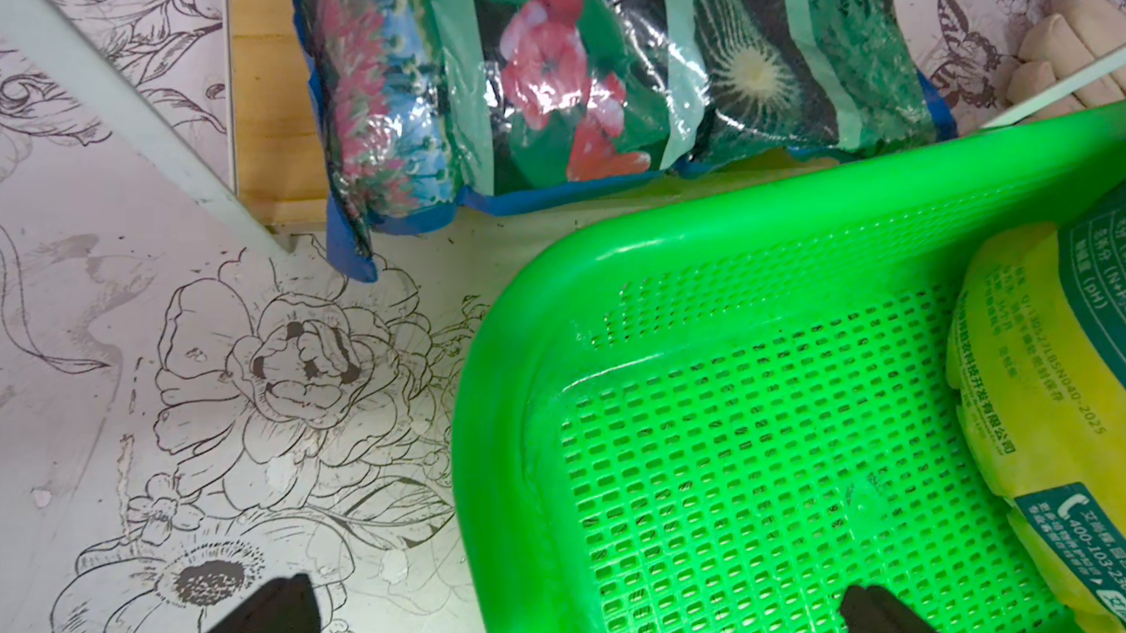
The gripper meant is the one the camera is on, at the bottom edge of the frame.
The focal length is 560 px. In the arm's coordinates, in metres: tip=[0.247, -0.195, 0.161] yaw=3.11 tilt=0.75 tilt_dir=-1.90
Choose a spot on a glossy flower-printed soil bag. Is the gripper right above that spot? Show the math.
Glossy flower-printed soil bag: pixel (585, 51)
Going straight down, the gripper lands at: (526, 553)
Gap right in the image ≈ 0.014 m
Gap up in the image ≈ 0.136 m
Image right, in the arm's axes = (cos(yaw), sin(yaw)) = (cos(3.11), sin(3.11)) = (-1.000, 0.032)
Image up, in the arm's axes = (-sin(yaw), cos(yaw)) = (-0.032, -1.000)
Move = gap right * image right + gap up * image up = 0.014 * (-1.000, 0.032) + 0.136 * (-0.032, -1.000) = (-0.018, -0.136) m
New position = tip + move = (0.247, -0.195) + (-0.018, -0.136) = (0.229, -0.331) m
Length of the move = sqrt((-0.018)^2 + (-0.136)^2) = 0.137 m
Lined up (within 0.02 m)? 0.137 >= 0.02, so no
